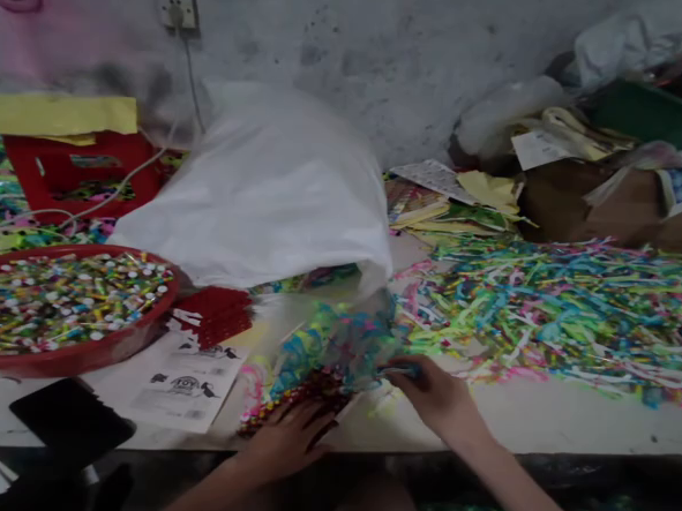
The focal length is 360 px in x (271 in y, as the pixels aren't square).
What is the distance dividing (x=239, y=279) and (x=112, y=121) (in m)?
0.483

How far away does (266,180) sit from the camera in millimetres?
733

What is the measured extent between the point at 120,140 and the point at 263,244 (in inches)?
17.57

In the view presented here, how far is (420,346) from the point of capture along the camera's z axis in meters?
0.672

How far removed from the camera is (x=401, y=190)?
1.236 metres

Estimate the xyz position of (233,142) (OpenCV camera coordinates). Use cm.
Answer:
(-21.8, -29.6, 77.7)

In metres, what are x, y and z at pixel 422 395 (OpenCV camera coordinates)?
(0.083, 0.186, 0.344)

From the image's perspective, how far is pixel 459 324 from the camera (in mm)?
712

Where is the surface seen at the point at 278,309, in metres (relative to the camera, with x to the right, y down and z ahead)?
(-0.120, 0.136, 0.676)

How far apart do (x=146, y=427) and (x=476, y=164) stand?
1.348 meters

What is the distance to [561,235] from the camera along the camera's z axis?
3.602ft

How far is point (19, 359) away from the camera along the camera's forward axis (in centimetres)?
40.2

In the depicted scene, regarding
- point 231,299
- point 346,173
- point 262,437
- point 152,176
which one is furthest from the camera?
point 152,176

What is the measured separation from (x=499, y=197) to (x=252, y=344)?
98.2cm

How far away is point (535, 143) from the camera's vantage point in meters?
0.974

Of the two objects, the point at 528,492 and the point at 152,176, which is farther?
the point at 152,176

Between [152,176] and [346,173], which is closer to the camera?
[346,173]

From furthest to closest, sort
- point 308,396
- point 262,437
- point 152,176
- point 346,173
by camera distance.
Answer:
point 152,176 > point 346,173 > point 308,396 > point 262,437

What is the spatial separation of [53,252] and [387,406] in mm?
671

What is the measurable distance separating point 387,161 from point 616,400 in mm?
1161

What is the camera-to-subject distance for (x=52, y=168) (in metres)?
0.997

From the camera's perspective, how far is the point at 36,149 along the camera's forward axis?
759 mm

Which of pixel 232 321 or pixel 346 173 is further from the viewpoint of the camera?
pixel 346 173
